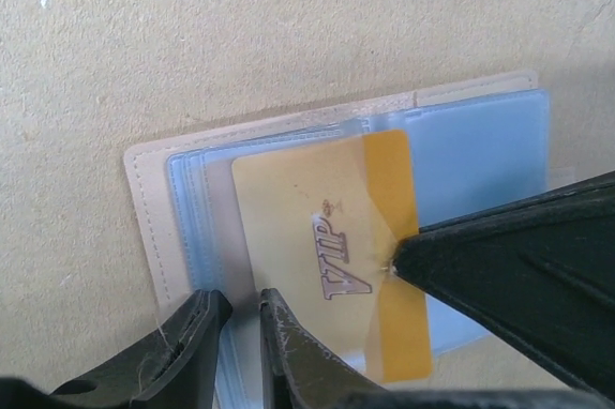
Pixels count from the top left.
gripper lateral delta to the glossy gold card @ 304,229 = 2.2cm right
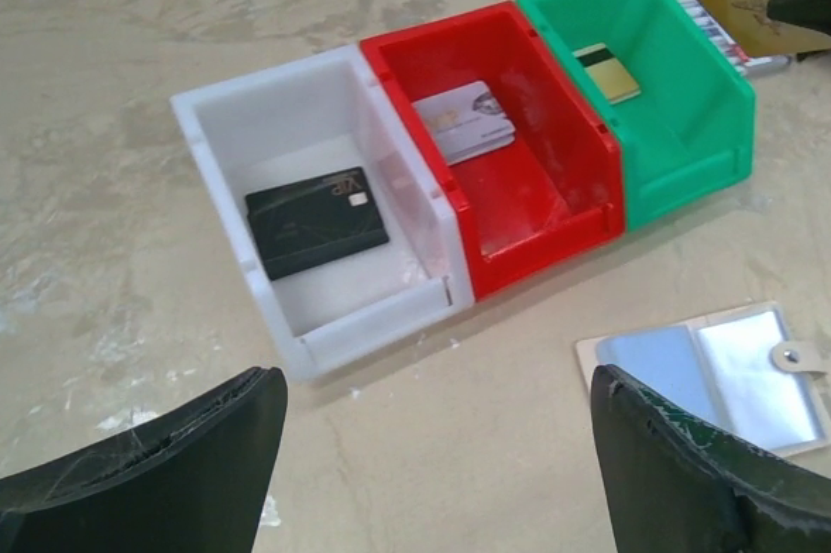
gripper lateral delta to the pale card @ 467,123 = 0.8cm right
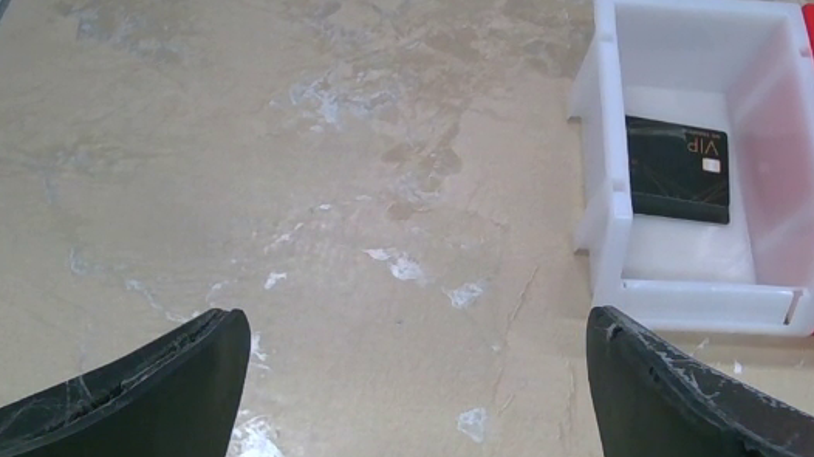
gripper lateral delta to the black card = 14.7cm right
